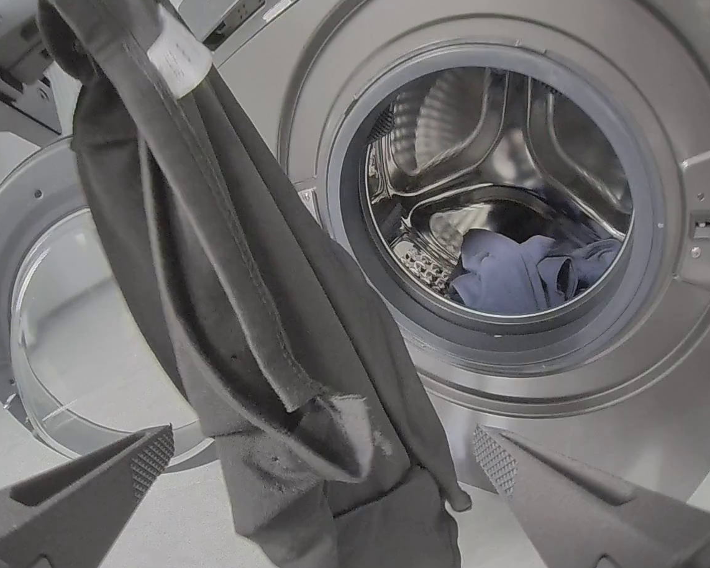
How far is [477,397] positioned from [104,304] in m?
0.462

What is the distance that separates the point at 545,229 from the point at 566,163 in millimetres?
120

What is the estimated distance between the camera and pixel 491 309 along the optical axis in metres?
0.430

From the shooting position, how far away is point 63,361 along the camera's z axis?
28.5cm

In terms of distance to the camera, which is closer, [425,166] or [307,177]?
[307,177]

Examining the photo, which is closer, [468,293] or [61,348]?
[61,348]

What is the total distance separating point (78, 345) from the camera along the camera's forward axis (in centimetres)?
29.4

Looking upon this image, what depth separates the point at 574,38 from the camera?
0.166 m

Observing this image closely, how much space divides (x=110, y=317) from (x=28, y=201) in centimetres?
16.0

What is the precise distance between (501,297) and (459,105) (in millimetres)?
318

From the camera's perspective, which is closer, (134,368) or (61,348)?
(61,348)

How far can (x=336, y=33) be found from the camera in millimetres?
251

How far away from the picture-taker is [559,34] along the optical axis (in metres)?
0.169

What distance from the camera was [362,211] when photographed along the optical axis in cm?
40.2

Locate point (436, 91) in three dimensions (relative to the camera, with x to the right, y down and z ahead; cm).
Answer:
(14.7, -32.8, 50.2)

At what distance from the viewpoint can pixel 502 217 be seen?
0.554 metres

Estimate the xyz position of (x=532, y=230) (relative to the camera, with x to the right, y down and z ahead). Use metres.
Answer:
(0.312, -0.089, 0.531)
